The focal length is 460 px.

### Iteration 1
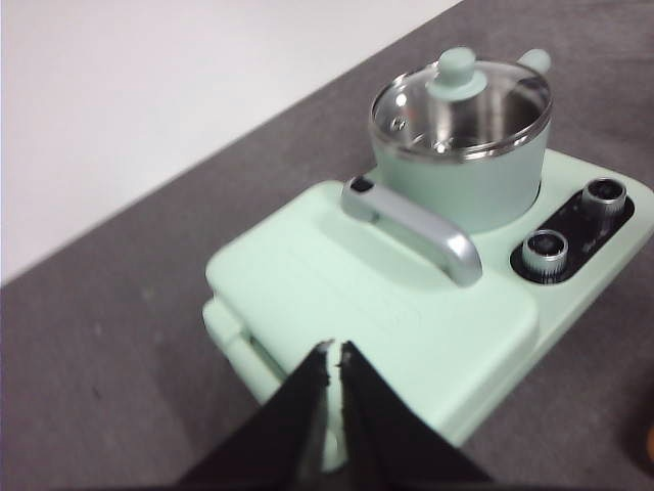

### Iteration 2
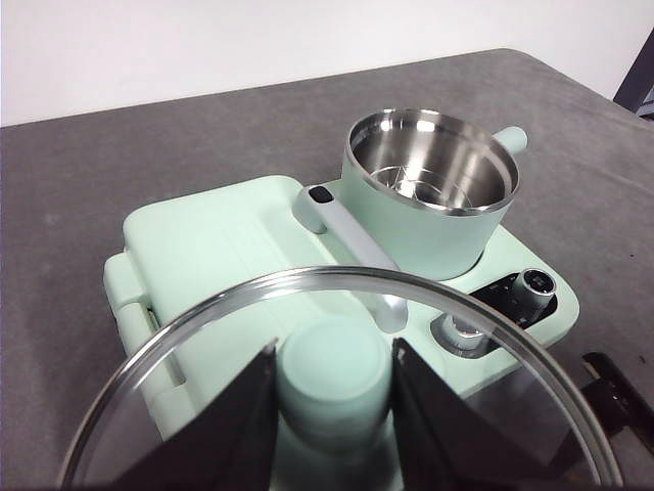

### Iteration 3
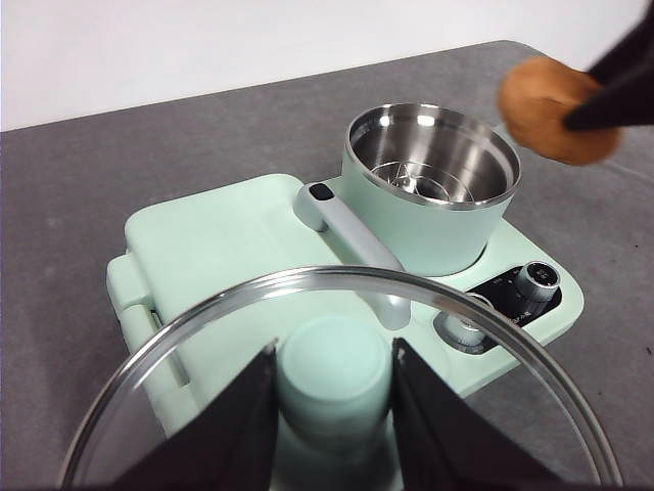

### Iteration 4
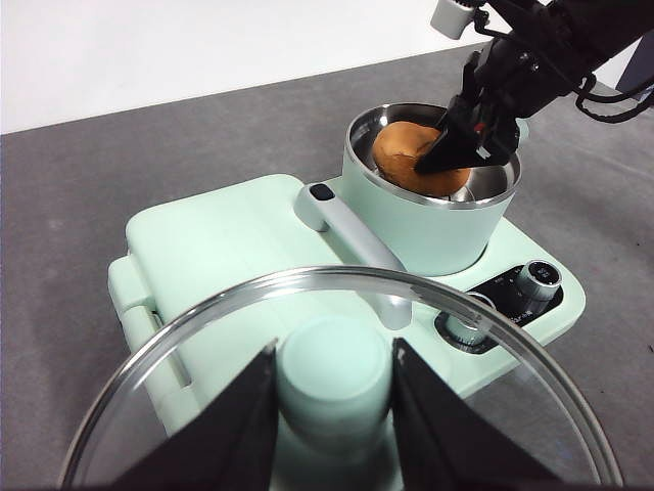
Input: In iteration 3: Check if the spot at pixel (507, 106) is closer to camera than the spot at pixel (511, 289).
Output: yes
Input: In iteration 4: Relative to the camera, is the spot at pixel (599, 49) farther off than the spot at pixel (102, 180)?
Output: no
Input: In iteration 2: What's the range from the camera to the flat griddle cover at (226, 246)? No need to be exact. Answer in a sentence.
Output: The flat griddle cover at (226, 246) appears at a camera distance of 377mm.
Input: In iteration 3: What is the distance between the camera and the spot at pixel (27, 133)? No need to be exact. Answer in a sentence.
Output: Along the camera's viewing axis, the spot at pixel (27, 133) is 593mm out.
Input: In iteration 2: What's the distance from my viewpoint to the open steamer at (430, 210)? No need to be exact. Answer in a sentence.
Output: From the lens, the open steamer at (430, 210) is about 364mm away.
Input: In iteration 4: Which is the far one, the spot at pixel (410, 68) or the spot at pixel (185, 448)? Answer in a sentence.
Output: For the spot at pixel (410, 68) versus the spot at pixel (185, 448), the deeper object is the spot at pixel (410, 68).
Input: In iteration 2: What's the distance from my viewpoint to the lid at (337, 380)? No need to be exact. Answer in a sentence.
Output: The z-distance from the camera to the lid at (337, 380) is 108mm.
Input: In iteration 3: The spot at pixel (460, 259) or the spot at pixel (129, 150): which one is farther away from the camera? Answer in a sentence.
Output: Given the spot at pixel (460, 259) and the spot at pixel (129, 150), the farther one from the lens is the spot at pixel (129, 150).
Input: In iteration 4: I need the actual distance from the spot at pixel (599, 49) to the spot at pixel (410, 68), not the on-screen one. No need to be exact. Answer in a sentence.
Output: The spot at pixel (599, 49) and the spot at pixel (410, 68) sit about 578mm from each other.
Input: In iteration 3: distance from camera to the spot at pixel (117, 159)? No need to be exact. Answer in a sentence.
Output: Seen from the camera, the spot at pixel (117, 159) lies at a depth of 574mm.
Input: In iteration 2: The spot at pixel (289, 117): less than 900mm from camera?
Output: yes
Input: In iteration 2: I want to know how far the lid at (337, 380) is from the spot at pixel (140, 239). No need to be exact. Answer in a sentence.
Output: The actual distance between the lid at (337, 380) and the spot at pixel (140, 239) is close to 308mm.
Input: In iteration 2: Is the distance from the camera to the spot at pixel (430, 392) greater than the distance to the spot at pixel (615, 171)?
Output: no
